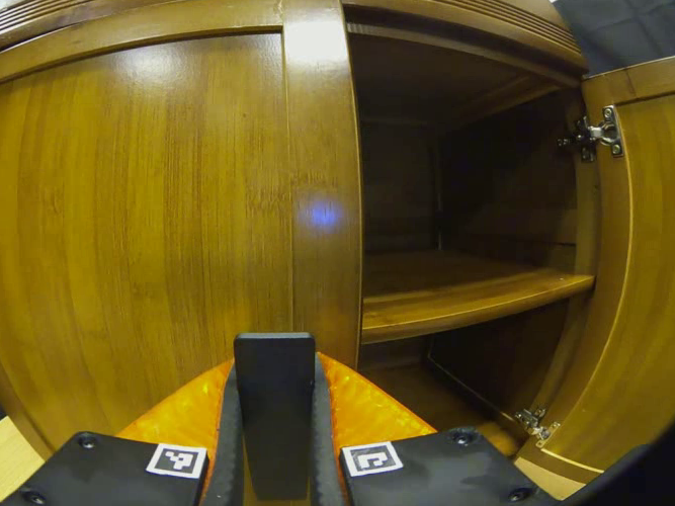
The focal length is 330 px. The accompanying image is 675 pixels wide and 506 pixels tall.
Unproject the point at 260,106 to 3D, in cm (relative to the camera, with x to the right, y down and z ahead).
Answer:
(-3.7, -8.4, 14.5)

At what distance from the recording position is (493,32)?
191 mm

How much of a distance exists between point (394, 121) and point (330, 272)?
0.49 meters

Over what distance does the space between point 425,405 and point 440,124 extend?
58.7cm

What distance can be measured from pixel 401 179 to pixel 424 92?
295mm

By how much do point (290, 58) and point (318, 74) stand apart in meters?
0.02

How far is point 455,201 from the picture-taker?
0.58 metres

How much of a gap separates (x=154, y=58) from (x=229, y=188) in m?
0.10

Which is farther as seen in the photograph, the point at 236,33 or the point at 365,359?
the point at 365,359

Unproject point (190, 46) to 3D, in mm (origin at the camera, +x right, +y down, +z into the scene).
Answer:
(-75, -129, 129)

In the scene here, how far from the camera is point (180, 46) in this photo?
0.420 feet

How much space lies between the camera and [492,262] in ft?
1.46

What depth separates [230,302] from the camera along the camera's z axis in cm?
16.2

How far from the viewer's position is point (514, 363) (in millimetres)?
406

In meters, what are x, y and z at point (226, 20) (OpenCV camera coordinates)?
(-0.054, -0.144, 0.126)

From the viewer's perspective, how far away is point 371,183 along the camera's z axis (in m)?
0.60

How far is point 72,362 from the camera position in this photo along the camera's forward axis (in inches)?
6.02

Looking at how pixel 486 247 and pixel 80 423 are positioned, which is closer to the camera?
pixel 80 423

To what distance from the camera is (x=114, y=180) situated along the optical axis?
0.14 m

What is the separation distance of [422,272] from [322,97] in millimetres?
317

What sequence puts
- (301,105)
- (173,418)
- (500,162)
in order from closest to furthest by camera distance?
(173,418) < (301,105) < (500,162)

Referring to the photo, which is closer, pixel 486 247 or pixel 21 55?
pixel 21 55

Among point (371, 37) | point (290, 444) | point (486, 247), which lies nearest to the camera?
point (290, 444)
